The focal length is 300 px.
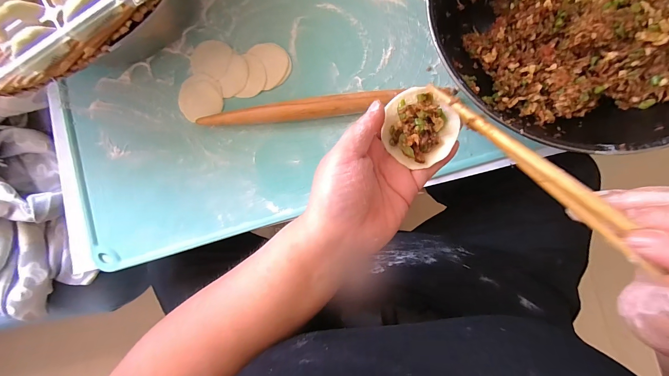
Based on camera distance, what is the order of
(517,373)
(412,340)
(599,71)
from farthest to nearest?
(599,71), (412,340), (517,373)

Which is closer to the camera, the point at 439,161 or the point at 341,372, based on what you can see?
the point at 341,372

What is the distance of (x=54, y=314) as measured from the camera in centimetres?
56.4

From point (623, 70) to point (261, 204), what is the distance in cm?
43.5

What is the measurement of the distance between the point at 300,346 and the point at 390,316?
0.328 ft

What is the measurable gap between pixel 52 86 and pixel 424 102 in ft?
1.733

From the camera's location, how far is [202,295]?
237 mm

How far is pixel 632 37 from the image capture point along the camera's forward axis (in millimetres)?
300

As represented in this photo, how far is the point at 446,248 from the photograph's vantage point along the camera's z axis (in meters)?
0.336

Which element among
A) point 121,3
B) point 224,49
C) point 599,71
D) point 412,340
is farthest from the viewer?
point 224,49

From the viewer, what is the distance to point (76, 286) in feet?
1.843

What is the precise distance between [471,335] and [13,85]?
0.473m

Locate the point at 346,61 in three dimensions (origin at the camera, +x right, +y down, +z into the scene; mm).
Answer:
(16, -167, 395)

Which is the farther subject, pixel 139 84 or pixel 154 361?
pixel 139 84

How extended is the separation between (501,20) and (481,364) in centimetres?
37.7

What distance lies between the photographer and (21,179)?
0.527m

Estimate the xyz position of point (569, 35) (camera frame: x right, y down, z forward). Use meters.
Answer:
(0.268, -0.174, 0.341)

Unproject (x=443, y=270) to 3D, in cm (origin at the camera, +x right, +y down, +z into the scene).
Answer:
(11.2, 8.5, 30.8)

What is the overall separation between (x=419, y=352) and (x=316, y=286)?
7.9cm

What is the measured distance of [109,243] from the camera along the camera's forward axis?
1.350 ft

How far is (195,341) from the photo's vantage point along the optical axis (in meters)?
0.218

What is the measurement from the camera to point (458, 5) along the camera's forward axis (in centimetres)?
36.2

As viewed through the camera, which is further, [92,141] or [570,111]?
[92,141]
